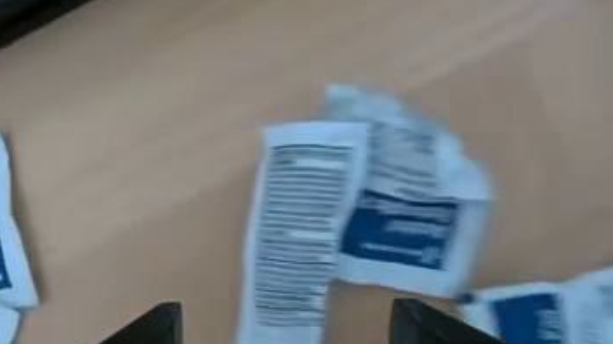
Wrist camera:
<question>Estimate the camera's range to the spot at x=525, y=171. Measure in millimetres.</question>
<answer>150 mm from the camera.</answer>
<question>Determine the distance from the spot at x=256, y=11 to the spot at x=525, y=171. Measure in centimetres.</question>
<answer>They're about 8.0 cm apart.</answer>
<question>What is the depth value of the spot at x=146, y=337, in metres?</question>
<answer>About 0.081 m from the camera.</answer>
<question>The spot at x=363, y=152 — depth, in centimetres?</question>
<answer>Close to 14.9 cm.</answer>
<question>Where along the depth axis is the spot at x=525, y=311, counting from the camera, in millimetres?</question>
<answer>The spot at x=525, y=311 sits about 147 mm away.</answer>
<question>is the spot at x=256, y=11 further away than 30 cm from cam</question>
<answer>No.</answer>
